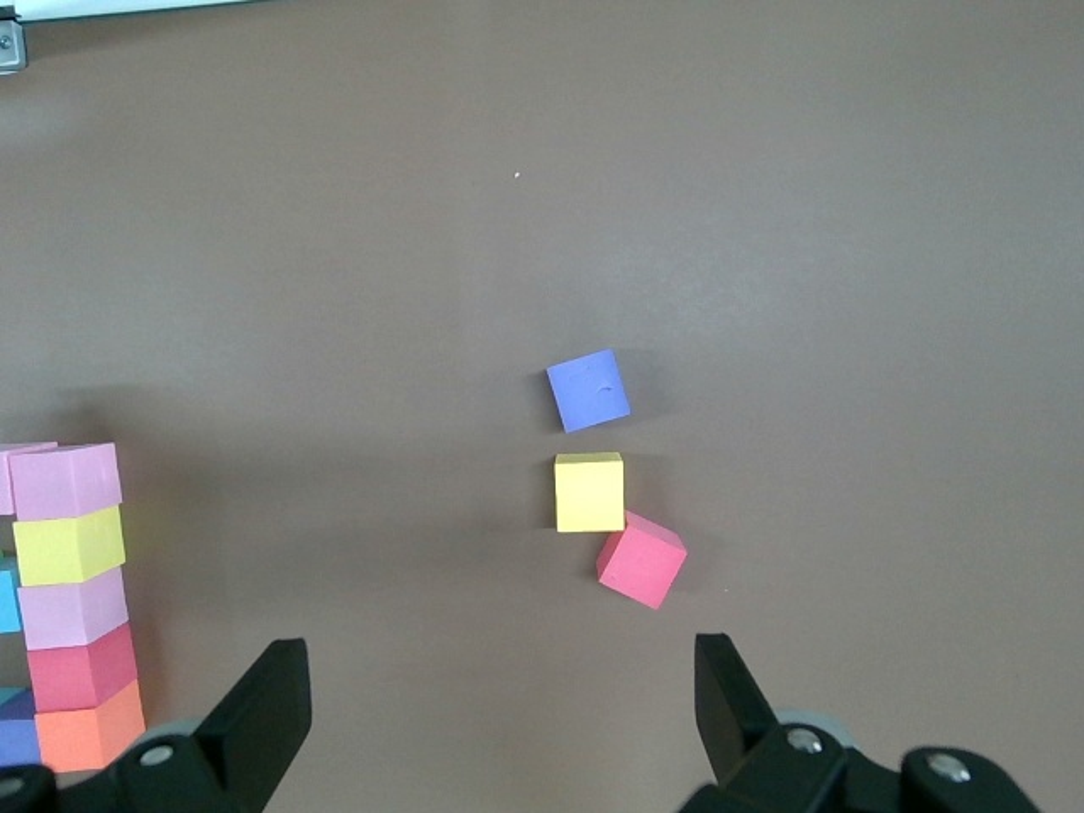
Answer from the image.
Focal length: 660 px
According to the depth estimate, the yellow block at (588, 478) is 57.7 centimeters from the camera.
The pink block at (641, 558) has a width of 6.8 centimeters.
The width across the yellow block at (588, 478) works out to 5.8 centimeters.
